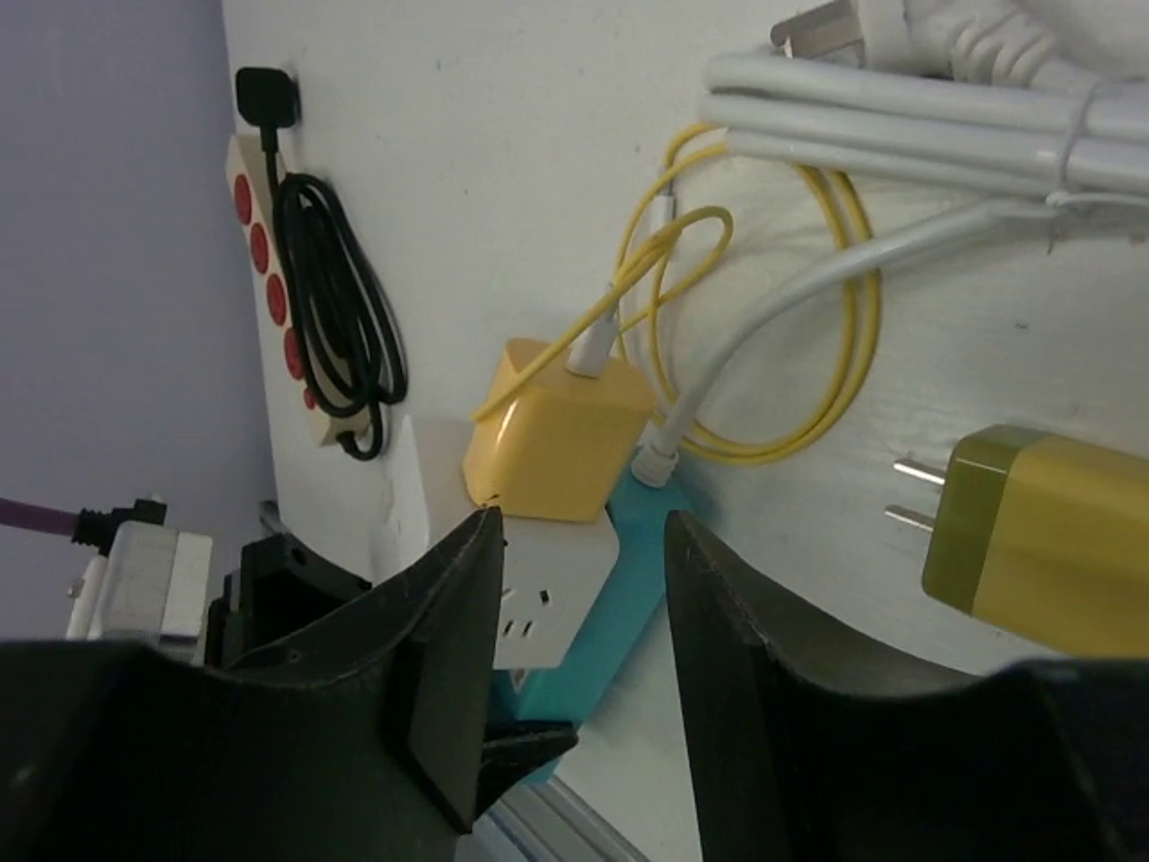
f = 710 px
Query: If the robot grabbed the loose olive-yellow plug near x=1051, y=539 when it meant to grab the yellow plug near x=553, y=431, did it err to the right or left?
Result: right
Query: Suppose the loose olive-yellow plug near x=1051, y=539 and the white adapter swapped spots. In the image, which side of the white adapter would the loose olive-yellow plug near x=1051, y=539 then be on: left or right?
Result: left
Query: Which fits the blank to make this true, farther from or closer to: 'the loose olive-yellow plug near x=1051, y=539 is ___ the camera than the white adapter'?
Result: closer to
